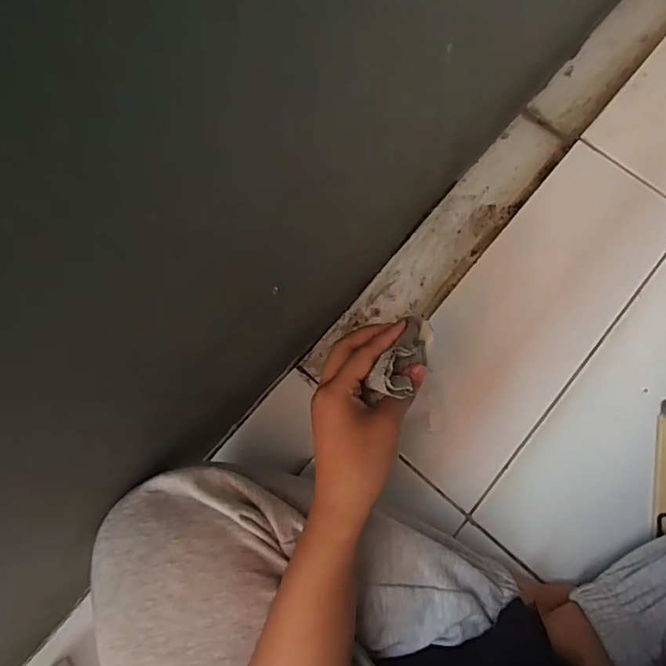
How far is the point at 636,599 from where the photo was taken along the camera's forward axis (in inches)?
13.87

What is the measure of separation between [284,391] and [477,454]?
0.674 feet

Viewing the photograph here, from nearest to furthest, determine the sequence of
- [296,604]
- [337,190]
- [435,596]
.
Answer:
1. [296,604]
2. [435,596]
3. [337,190]

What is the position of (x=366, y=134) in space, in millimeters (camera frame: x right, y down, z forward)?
(34, -194, 458)

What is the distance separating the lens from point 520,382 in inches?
18.94

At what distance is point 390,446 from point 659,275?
1.199ft

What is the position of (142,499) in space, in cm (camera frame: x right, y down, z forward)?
(-13.6, 12.1, 37.9)

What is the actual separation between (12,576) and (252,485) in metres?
0.240

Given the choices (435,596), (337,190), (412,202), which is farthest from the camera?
(412,202)

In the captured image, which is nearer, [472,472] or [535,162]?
[472,472]

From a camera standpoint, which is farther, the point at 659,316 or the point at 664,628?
the point at 659,316

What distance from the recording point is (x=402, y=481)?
0.471 metres

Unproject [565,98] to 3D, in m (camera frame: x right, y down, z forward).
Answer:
(0.278, -0.280, 0.537)

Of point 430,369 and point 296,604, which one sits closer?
point 296,604

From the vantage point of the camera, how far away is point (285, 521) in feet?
1.182

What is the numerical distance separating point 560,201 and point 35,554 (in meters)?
0.614

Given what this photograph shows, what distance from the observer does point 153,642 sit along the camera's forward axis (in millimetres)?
335

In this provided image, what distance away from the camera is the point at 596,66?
1.762 ft

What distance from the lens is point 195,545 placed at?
35.0 centimetres

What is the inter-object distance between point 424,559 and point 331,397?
0.152 metres

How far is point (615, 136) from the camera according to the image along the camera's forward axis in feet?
1.672

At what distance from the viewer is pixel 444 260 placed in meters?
0.524

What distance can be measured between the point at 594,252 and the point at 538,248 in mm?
60
